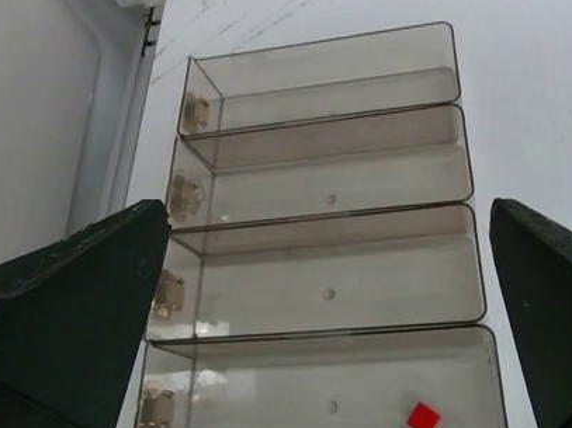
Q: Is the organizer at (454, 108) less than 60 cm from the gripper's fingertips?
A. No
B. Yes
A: B.
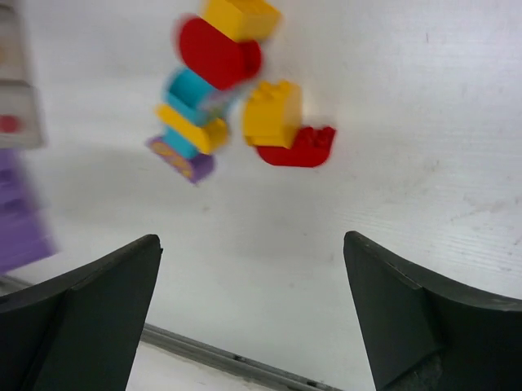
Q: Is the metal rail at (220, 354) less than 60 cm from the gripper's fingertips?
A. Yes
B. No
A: A.
